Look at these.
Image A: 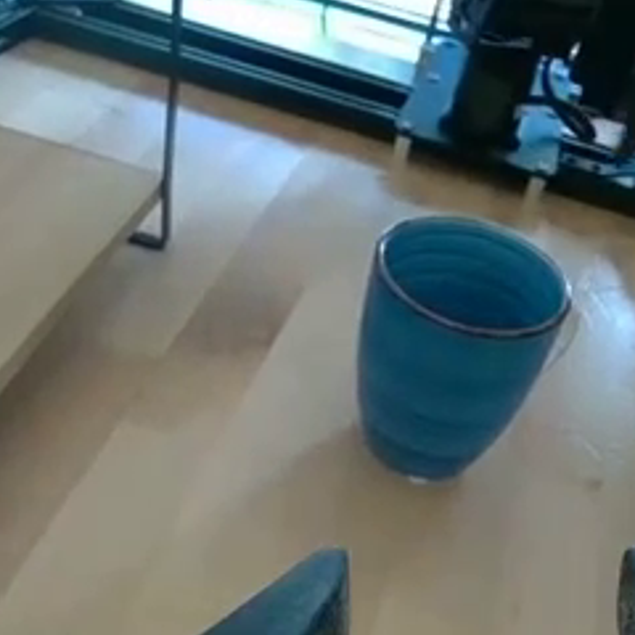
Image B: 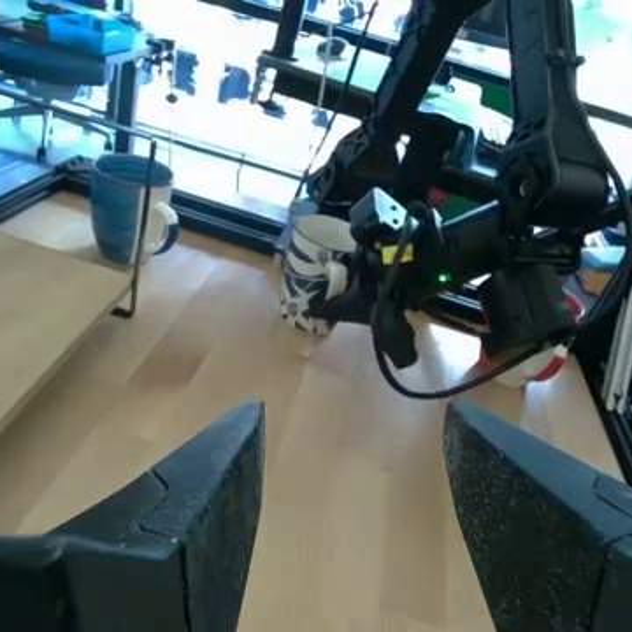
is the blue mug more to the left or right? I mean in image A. Right.
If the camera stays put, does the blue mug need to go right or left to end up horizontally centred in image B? Right.
